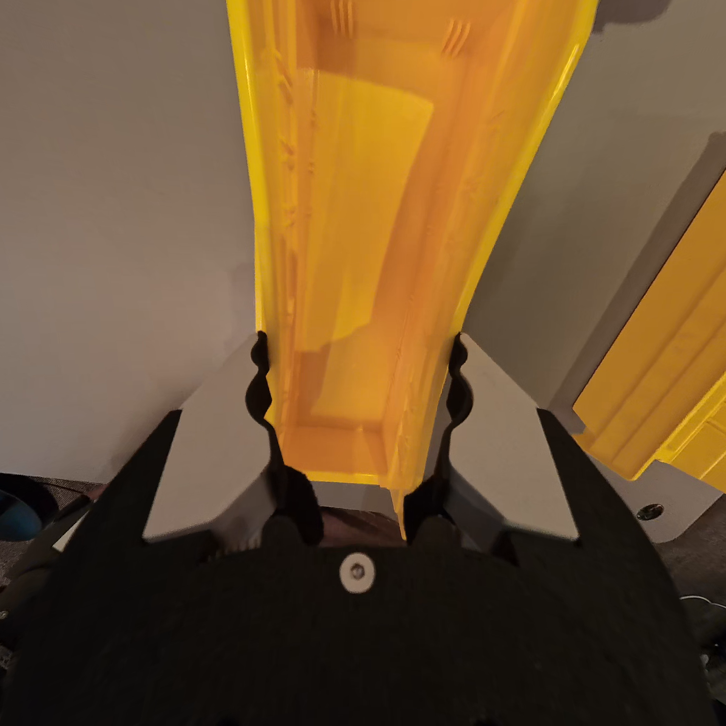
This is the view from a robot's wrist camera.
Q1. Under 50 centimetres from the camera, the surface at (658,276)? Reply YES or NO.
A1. YES

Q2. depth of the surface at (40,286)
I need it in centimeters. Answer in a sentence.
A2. It's roughly 27 centimetres from the lens.

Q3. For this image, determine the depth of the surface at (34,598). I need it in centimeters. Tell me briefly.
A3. About 24 centimetres.

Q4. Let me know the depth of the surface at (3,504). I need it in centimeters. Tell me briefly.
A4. Somewhere near 121 centimetres.

